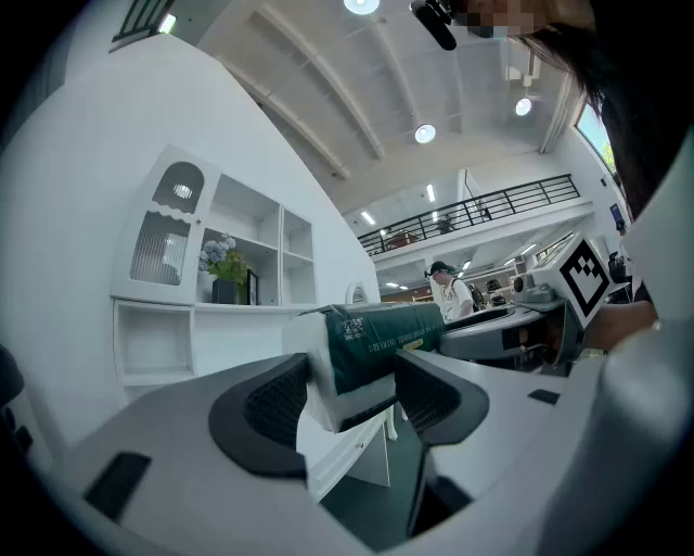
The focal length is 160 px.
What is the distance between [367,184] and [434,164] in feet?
7.788

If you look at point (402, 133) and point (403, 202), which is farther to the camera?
point (403, 202)

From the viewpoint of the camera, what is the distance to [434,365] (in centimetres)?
6.6

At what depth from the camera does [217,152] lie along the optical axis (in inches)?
30.16

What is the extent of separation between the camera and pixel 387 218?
649.2 cm

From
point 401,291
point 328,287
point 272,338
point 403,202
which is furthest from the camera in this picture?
point 401,291

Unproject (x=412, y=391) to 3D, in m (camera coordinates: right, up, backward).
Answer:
(0.033, -0.061, -0.072)

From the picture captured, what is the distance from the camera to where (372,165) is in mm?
4957

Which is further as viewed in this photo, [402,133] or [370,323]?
[402,133]

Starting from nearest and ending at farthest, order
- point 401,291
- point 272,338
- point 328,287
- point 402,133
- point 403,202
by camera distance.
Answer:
point 272,338, point 328,287, point 402,133, point 403,202, point 401,291

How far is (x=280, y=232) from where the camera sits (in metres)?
0.897

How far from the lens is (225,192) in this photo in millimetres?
721

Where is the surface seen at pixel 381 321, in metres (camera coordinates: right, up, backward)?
(0.020, -0.029, -0.098)

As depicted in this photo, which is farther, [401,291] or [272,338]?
[401,291]

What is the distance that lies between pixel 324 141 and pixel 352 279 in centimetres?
459.1

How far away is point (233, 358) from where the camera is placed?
698 mm

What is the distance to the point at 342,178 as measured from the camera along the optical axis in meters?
5.230

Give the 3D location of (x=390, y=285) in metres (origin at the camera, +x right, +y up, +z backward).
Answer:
(1.712, -0.424, -6.527)

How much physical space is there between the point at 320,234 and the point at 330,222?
34.6 cm

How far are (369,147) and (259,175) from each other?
15.781 ft

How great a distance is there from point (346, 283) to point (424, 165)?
5.179m

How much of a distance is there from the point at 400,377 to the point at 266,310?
2.622 ft

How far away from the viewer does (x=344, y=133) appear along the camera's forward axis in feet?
12.795
